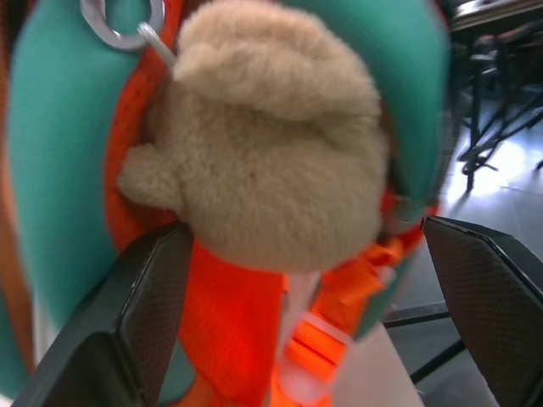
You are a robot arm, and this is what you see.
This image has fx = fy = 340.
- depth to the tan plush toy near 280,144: 7.9 centimetres.
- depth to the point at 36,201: 6.6 centimetres.
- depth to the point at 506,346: 6.6 centimetres.
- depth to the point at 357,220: 9.0 centimetres.
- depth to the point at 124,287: 6.2 centimetres.
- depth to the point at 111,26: 6.8 centimetres.
